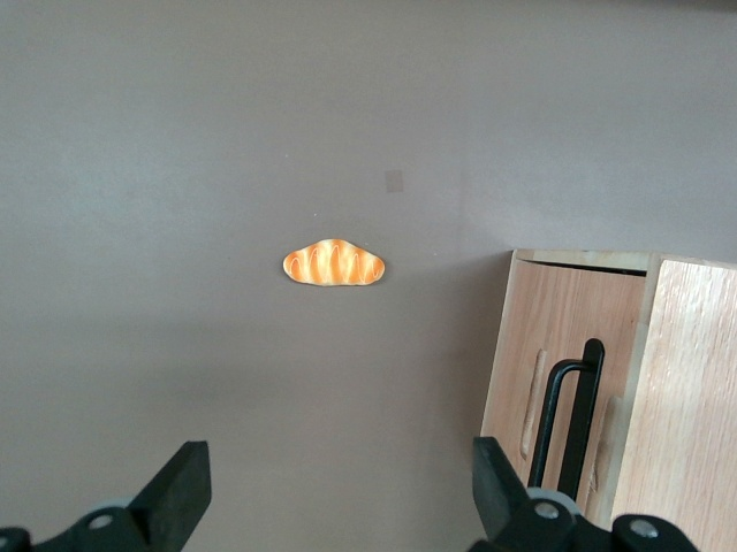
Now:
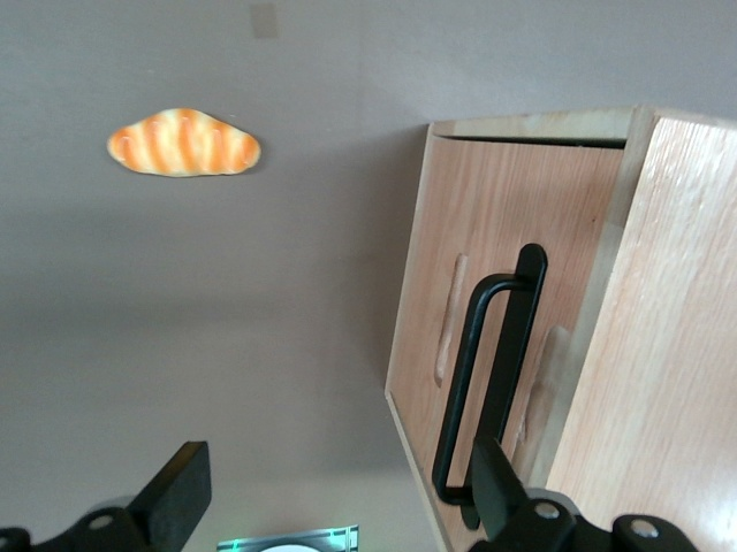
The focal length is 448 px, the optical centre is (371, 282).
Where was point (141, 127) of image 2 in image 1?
[306, 251]
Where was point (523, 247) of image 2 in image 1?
[587, 341]
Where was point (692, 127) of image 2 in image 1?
[686, 265]
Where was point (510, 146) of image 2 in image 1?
[576, 271]
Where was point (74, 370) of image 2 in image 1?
[227, 430]
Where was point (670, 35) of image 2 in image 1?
[713, 184]
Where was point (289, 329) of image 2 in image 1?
[395, 410]
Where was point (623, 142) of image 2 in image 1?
[645, 272]
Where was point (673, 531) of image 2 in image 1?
on the gripper
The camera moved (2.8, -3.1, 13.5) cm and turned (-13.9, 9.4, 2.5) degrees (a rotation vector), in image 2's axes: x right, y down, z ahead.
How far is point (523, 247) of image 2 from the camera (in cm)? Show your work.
Same point in image 1: (587, 341)
Lens distortion: small
Without the rotation = (587, 341) rotated by (13.9, -9.4, -2.5) degrees = (502, 224)
Shift in y = 224 - 247 = -23 px
Pixels from centre = 224 - 282 = -58 px
Depth = (focal length * move down - pixels from centre * move ahead) / shift = (448 * (-3.1) - (-58) * 13.5) / (-23) = (-1388.8 - (-783)) / (-23) = -605.8 / (-23) = 26.3 cm
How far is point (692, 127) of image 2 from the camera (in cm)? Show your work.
Same point in image 1: (686, 265)
Lens distortion: small
Without the rotation = (686, 265) rotated by (13.9, -9.4, -2.5) degrees = (593, 148)
Shift in x = 593 - 692 = -99 px
Pixels from centre = 593 - 371 = 222 px
Depth = (focal length * move right - pixels from centre * move ahead) / shift = (448 * 2.8 - 222 * 13.5) / (-99) = (1254.4 - 2997) / (-99) = -1742.6 / (-99) = 17.6 cm
